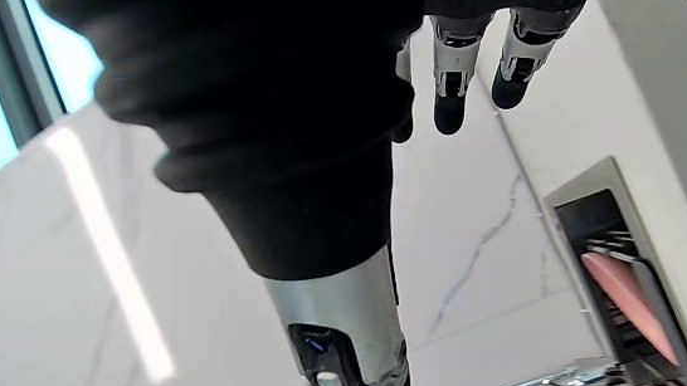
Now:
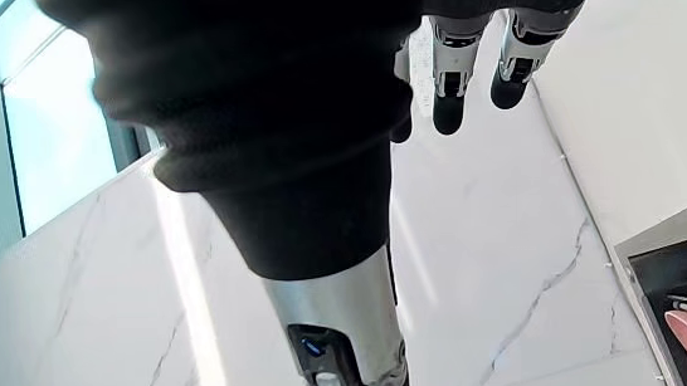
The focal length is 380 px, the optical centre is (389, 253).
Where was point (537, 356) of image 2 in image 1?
[479, 303]
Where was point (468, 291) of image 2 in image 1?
[413, 248]
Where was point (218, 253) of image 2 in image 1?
[147, 229]
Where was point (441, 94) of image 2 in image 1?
on the gripper
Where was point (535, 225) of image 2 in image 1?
[472, 181]
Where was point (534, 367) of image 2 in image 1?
[476, 313]
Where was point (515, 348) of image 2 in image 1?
[458, 298]
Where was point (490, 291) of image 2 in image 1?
[433, 246]
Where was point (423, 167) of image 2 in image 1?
hidden
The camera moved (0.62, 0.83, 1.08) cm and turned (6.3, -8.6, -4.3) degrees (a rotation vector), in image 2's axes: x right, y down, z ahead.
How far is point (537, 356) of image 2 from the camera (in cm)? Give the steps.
Match in image 1: (479, 303)
Lens distortion: small
Corrected for the turn = (479, 303) rotated by (-6.3, 8.6, 4.3) degrees = (539, 359)
Shift in y = 359 - 356 = 3 px, too small to triangulate
Estimated depth ≈ 67.2 cm
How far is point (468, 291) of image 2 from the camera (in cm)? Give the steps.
Match in image 1: (413, 248)
Lens distortion: small
Corrected for the turn = (413, 248) rotated by (-6.3, 8.6, 4.3) degrees = (470, 294)
Shift in y = 294 - 291 = 3 px, too small to triangulate
Estimated depth ≈ 73.2 cm
